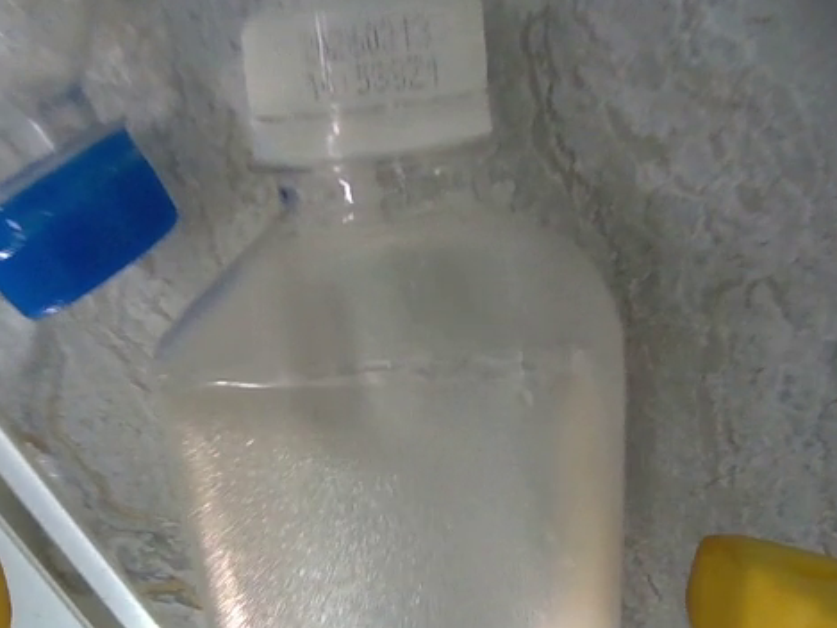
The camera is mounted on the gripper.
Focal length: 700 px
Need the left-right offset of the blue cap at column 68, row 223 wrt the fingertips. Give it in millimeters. 41 mm to the left
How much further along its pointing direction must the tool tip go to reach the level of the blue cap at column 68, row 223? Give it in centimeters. 2.8 cm
